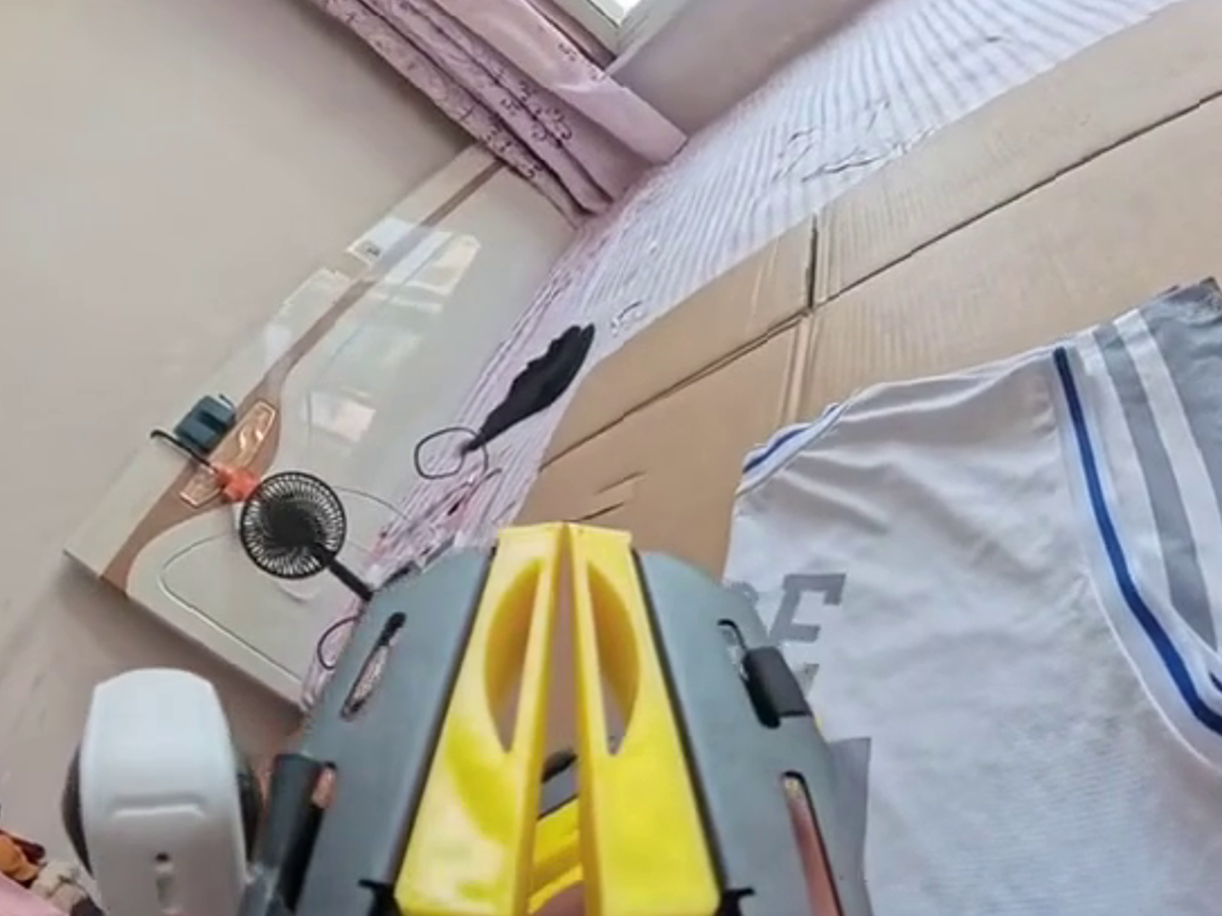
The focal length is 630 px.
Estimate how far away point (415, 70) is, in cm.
263.4
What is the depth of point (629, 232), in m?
2.17
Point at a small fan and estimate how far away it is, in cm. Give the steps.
Location: (293, 523)
Endpoints: (298, 578), (324, 483)
Size in the image = √((324 − 298)² + (578 − 483)²) = 98 px
Physical size ≈ 22.4 cm
Depth = focal length × physical size ÷ size in the image = 630 × 22.4 ÷ 98 = 144.0 cm
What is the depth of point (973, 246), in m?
0.56
